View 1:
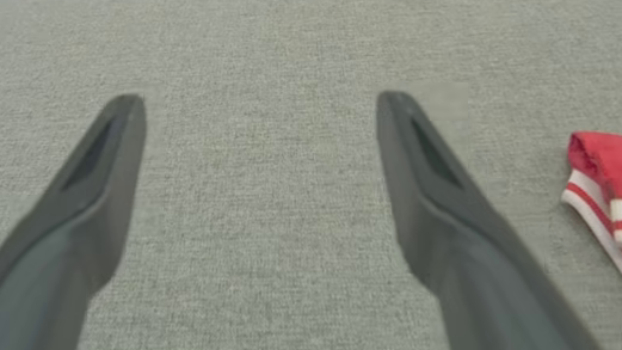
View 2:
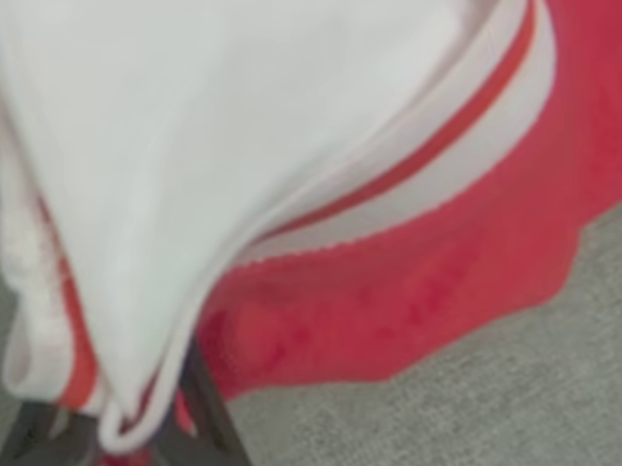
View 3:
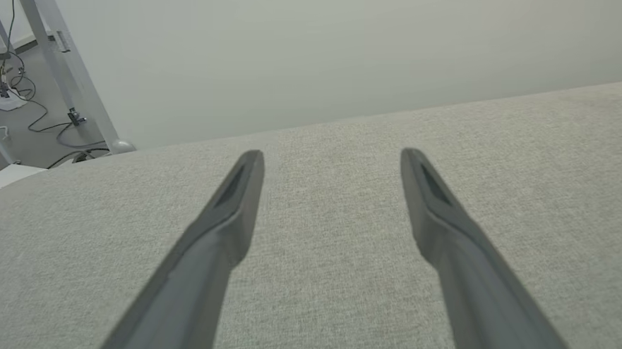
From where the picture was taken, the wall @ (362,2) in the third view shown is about 0.456 metres away.
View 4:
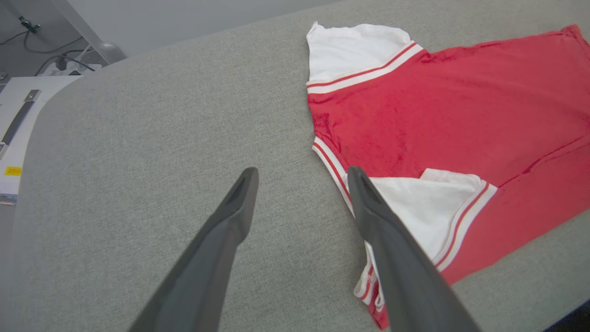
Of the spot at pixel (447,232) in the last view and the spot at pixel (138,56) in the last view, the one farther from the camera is the spot at pixel (138,56) in the last view.
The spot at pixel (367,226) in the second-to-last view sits 0.232 metres from the camera.
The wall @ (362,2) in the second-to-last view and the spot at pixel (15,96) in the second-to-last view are 1.802 metres apart.
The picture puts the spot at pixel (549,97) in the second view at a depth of 0.146 metres.
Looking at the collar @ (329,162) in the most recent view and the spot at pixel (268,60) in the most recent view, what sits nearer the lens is the collar @ (329,162) in the most recent view.
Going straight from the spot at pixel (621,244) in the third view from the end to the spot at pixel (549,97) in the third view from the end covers 0.031 metres.
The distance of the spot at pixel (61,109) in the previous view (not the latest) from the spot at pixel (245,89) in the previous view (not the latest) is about 1.274 metres.
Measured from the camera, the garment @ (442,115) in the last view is 0.246 metres away.
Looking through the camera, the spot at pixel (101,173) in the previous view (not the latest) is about 0.344 metres away.
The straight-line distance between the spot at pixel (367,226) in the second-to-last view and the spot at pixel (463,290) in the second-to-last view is 0.163 metres.
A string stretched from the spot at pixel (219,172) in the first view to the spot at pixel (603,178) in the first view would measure 0.141 metres.
